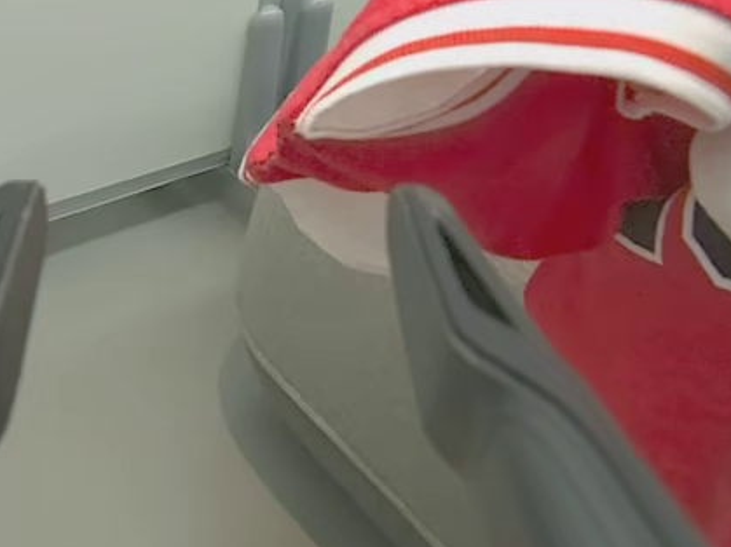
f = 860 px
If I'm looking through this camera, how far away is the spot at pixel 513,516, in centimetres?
It's 7.9 cm away.
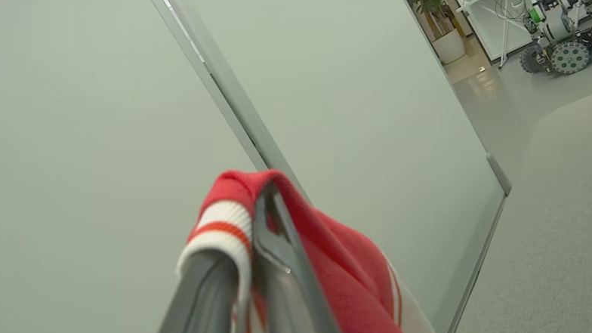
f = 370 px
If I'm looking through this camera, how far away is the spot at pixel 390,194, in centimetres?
It's 100.7 cm away.
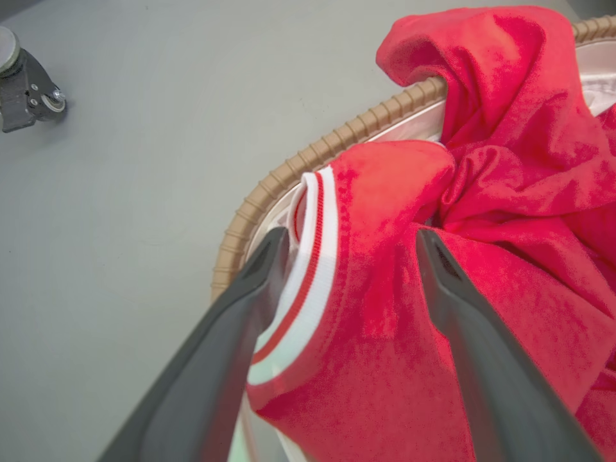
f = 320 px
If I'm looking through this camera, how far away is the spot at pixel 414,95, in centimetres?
It's 14.9 cm away.
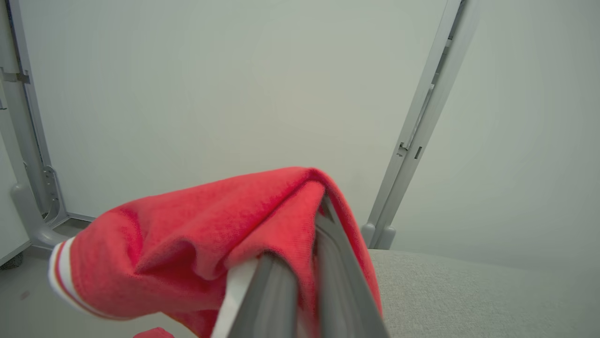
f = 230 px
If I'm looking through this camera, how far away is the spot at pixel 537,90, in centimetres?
It's 53.9 cm away.
